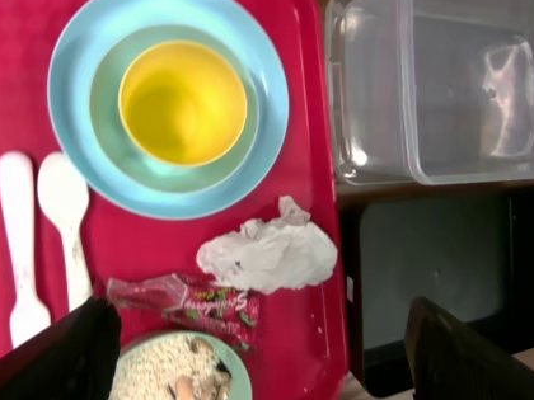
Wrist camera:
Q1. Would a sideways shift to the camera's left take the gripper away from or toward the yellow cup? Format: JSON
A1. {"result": "toward"}

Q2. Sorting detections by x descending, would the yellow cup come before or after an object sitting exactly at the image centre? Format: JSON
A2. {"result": "after"}

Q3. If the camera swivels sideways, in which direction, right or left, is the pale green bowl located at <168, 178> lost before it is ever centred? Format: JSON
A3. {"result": "right"}

